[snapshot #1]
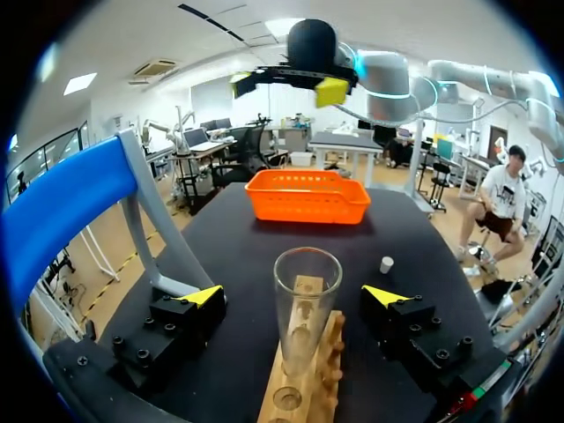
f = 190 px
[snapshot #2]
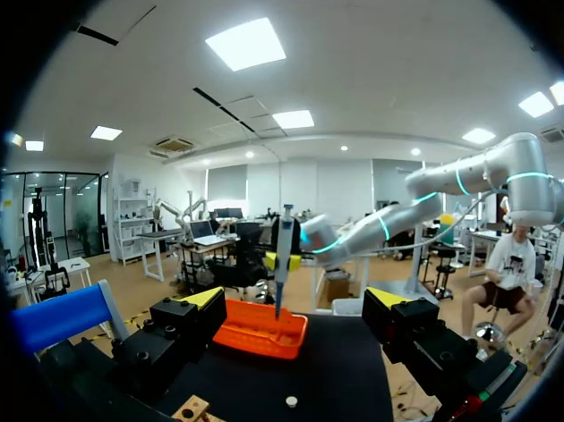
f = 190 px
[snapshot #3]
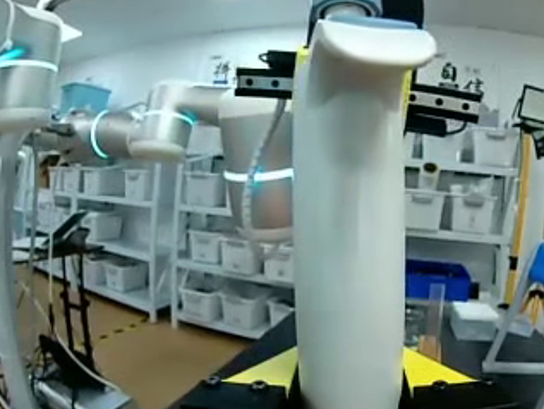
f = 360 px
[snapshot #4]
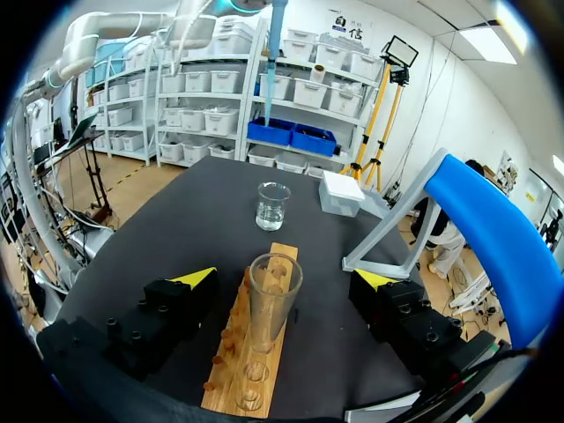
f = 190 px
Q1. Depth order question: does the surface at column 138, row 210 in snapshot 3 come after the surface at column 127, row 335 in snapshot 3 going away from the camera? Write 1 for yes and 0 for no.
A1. 1

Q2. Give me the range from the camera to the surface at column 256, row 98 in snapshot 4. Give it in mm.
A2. 1513

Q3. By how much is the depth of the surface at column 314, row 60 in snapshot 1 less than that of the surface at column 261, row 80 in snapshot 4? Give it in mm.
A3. 1254

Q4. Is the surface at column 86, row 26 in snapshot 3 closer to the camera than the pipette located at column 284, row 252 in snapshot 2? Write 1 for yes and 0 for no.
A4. 0

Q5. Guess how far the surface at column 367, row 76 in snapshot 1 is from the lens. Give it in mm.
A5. 269

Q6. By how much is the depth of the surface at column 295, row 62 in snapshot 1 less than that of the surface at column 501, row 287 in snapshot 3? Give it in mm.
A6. 1943

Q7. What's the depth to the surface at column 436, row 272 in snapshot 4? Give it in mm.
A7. 1318

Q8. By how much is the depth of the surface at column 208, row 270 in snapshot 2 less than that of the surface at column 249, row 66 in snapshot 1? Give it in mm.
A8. 1063

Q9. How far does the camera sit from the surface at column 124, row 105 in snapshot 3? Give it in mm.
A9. 3698

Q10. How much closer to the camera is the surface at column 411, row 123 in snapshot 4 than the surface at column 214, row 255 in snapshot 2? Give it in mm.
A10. 934

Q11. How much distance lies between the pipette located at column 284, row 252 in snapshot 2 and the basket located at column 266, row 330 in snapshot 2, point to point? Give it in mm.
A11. 379

